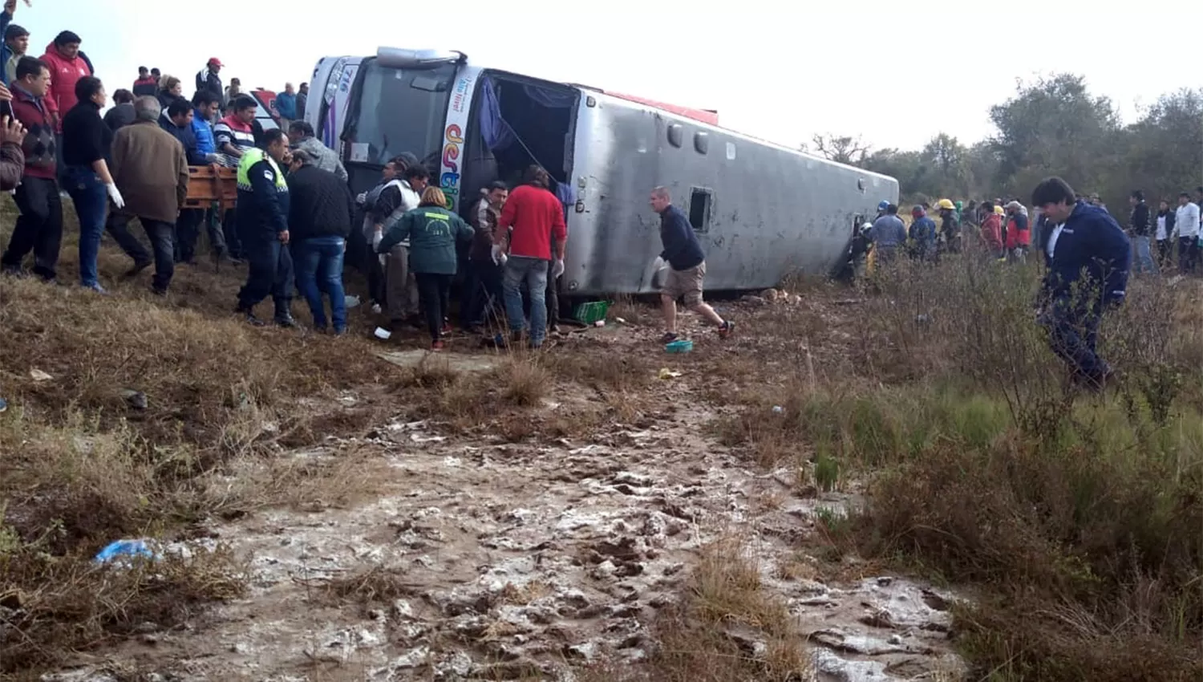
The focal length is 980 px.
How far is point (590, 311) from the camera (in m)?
10.242
